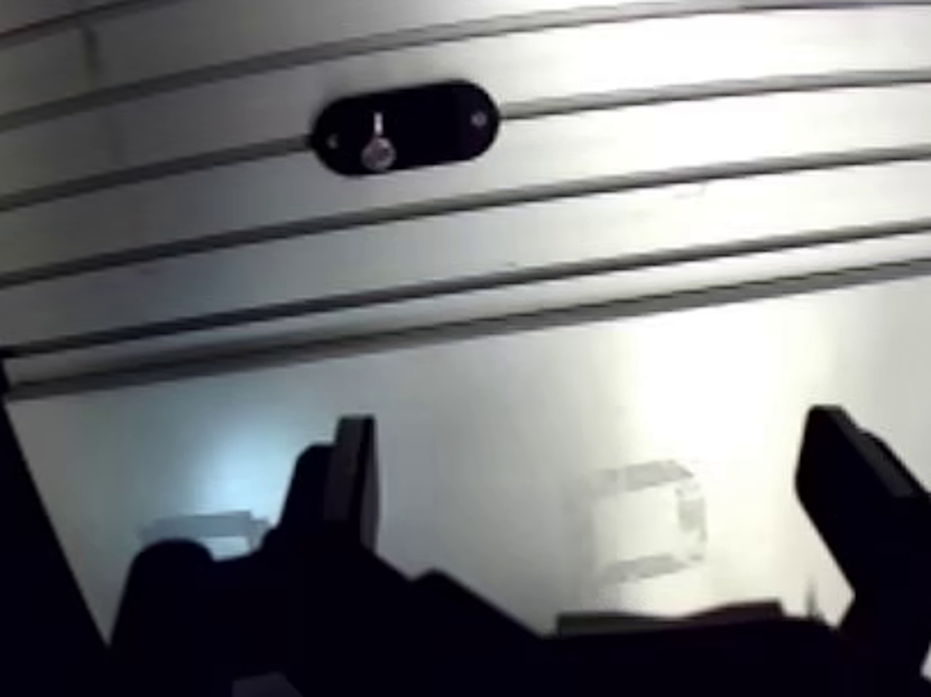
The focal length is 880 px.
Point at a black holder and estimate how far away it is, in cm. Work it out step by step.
Location: (446, 120)
Edges: (306, 143), (498, 114)
Span in the image = sqrt((498 - 306)**2 + (143 - 114)**2) = 194 px
Real span ~ 10.9 cm
Depth = focal length * real span / span in the image = 880 * 10.9 / 194 = 49.4 cm
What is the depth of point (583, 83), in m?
0.483
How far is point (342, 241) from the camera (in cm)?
51.8
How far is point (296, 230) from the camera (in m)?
0.519
